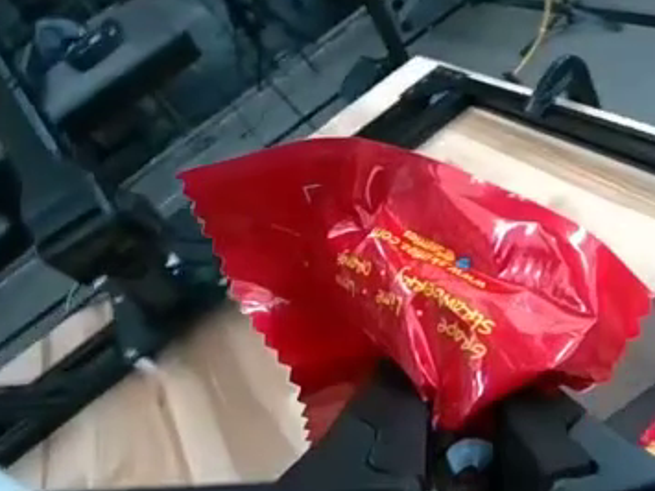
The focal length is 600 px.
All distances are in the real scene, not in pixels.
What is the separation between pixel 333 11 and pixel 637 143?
3.446m

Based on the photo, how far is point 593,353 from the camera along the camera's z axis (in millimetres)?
81

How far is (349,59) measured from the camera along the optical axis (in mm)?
3178

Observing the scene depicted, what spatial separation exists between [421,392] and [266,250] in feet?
0.142

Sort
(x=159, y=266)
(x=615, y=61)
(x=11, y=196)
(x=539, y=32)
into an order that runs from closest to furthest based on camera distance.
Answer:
(x=159, y=266)
(x=11, y=196)
(x=615, y=61)
(x=539, y=32)

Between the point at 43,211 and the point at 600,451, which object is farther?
the point at 43,211

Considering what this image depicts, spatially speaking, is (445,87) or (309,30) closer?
(445,87)

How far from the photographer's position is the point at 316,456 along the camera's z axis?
64 millimetres

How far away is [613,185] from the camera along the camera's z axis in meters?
0.434

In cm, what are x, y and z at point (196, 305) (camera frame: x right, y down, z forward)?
(-12.4, 5.9, 60.0)

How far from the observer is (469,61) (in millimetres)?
2561

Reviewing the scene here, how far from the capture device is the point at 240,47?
11.803 feet

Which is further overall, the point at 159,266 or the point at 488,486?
the point at 159,266

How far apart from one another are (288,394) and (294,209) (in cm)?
37.4

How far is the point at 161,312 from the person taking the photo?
590 millimetres

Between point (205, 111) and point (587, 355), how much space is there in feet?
12.033

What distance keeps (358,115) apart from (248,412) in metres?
0.403

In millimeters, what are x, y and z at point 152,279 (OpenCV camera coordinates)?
(-160, 32, 581)

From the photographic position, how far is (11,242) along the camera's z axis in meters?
0.964

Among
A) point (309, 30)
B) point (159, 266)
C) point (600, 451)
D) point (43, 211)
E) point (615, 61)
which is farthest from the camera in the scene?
point (309, 30)

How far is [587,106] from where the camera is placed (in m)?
0.536

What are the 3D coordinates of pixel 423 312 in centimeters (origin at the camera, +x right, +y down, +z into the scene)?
(1.5, 1.0, 8.8)

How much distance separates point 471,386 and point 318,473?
0.089 ft
